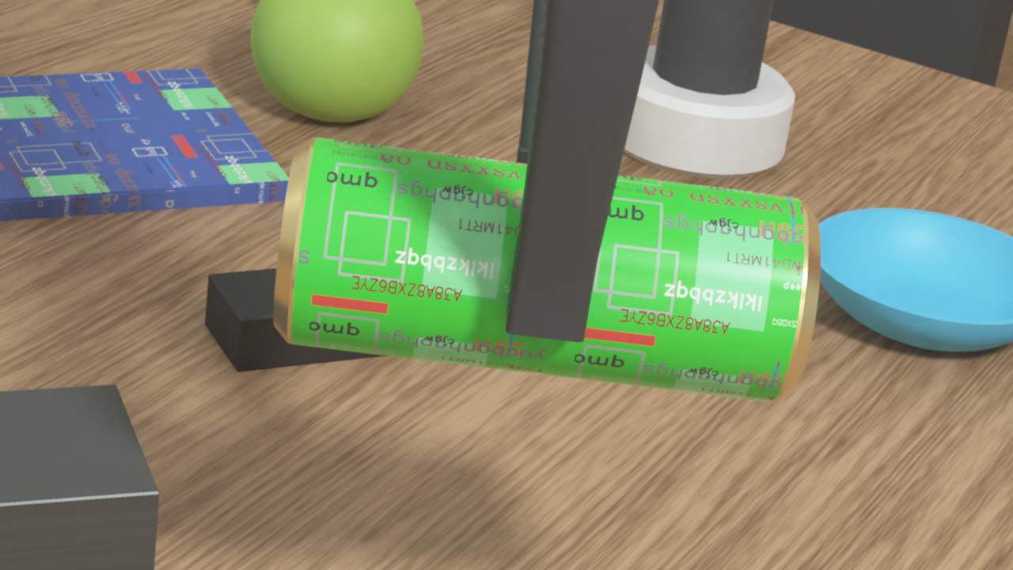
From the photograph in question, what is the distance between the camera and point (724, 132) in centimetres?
101.8

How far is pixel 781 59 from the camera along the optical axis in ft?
3.88

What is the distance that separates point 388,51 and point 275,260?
0.454 feet

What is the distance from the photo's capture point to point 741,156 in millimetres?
1027

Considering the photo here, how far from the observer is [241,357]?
0.82 metres

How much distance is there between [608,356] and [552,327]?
2.5cm

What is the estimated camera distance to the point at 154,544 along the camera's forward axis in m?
0.64

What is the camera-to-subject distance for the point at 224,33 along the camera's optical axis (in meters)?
1.12

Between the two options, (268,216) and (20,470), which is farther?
(268,216)

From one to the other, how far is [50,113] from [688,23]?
0.921 ft

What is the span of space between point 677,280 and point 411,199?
6.9 centimetres

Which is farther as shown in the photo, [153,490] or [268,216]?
[268,216]

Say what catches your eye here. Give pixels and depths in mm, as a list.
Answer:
- can (451, 262): 564 mm

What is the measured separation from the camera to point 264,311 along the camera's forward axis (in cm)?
81.6

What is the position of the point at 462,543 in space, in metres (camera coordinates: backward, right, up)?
(-0.739, -0.014, -0.083)

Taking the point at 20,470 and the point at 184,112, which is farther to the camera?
the point at 184,112

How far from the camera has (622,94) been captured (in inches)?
20.02

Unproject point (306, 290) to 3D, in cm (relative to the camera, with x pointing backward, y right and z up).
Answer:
(-56.6, -4.9, -0.1)
